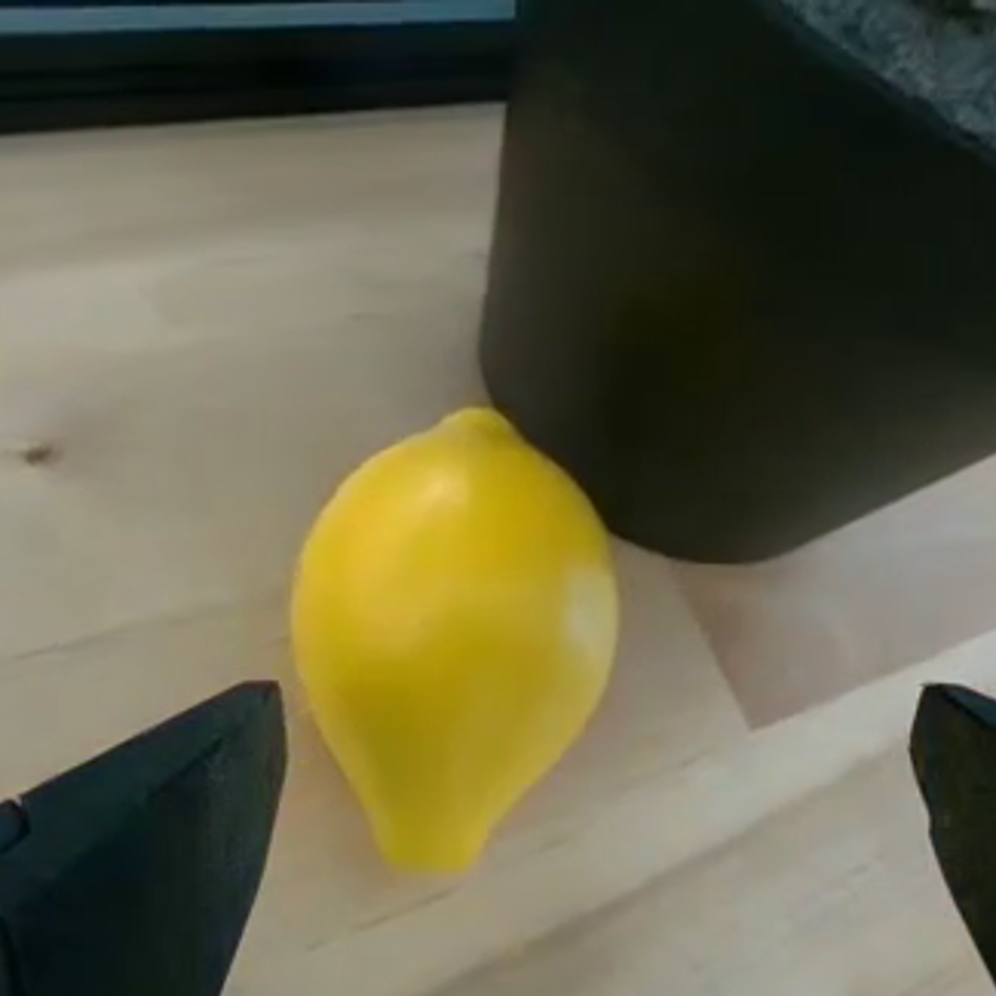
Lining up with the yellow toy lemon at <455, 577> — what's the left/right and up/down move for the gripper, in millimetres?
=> left: 17 millimeters and up: 10 millimeters
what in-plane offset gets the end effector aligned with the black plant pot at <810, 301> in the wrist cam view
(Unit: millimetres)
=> right: 24 millimeters and up: 45 millimeters
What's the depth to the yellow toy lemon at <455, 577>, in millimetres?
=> 128 millimeters
